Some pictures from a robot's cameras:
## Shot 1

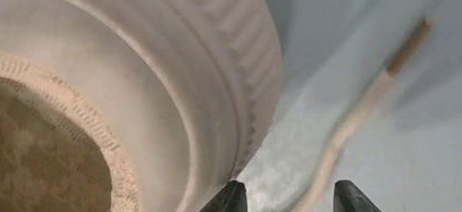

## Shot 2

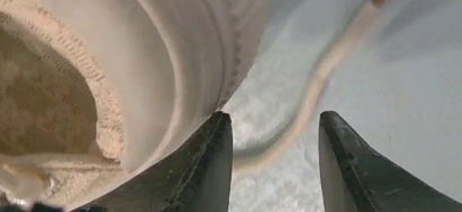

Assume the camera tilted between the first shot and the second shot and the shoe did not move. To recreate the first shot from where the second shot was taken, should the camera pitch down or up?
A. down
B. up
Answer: B.
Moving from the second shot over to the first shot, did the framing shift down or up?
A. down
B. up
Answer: B.
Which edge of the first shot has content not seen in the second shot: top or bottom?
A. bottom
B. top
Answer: B.
